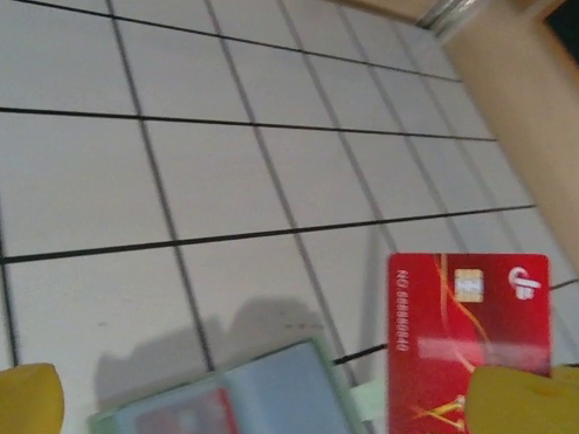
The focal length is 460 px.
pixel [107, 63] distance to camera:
0.332 meters
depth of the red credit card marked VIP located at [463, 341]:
0.159 meters
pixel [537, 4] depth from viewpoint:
0.645 meters
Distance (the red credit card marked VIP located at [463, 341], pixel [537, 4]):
0.648 meters
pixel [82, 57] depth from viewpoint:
0.323 meters
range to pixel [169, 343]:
0.260 meters
